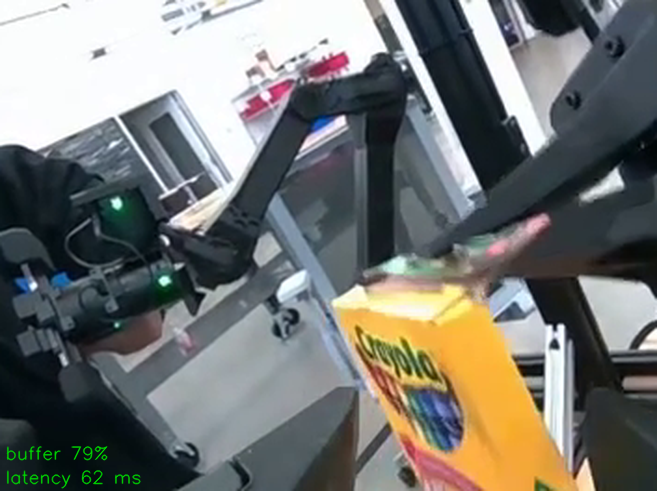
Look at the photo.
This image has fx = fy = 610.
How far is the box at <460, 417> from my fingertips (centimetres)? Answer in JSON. {"answer_cm": 0.3}
